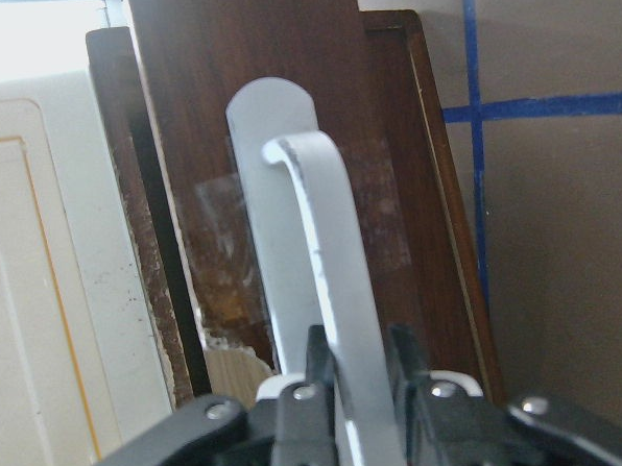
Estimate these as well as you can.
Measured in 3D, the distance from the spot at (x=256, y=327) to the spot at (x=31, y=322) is 15 cm.
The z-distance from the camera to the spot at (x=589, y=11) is 22 cm.
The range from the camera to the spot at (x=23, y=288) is 25 cm.
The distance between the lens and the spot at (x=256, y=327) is 16 cm.
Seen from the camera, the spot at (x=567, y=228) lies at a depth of 26 cm.
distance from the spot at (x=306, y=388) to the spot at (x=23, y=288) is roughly 19 cm
